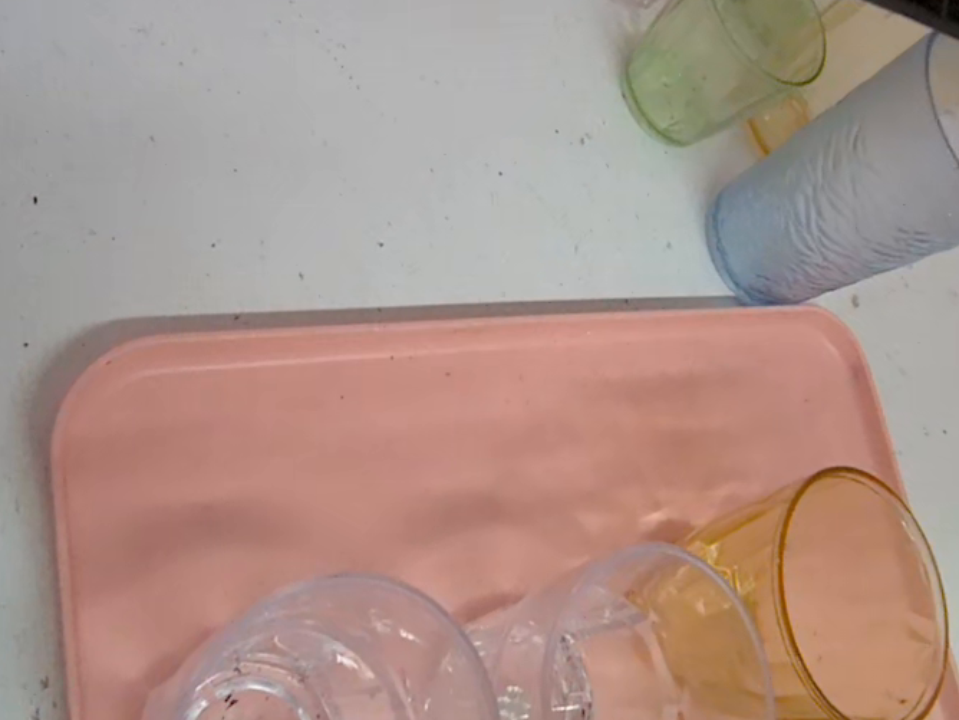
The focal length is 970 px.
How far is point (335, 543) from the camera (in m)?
0.326
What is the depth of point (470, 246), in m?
0.402
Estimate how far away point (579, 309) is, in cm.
42.3
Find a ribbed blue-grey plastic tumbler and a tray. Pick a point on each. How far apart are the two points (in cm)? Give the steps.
Ribbed blue-grey plastic tumbler: pixel (923, 161), depth ≈ 37.8 cm
Tray: pixel (454, 456), depth ≈ 36.1 cm
Offset across the image ≈ 21.0 cm
Depth offset = 37.8 − 36.1 = 1.7 cm
Straight-line distance = √(offset across the image² + depth offset²) = √(21.0² + 1.7²) = 21.1 cm
